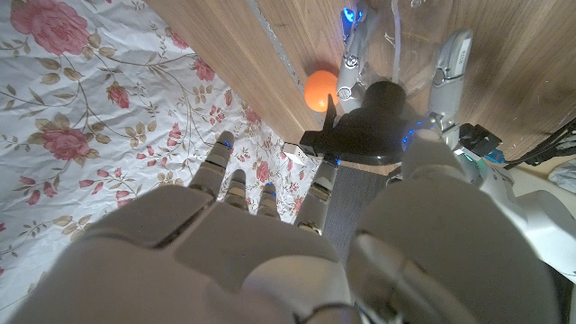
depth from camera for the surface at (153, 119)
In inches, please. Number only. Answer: 18.1
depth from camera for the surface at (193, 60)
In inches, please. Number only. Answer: 20.5
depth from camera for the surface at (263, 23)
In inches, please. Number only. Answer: 14.0
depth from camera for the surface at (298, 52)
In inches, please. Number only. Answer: 15.3
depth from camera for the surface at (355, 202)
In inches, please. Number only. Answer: 75.1
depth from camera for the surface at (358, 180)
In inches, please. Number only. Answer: 78.2
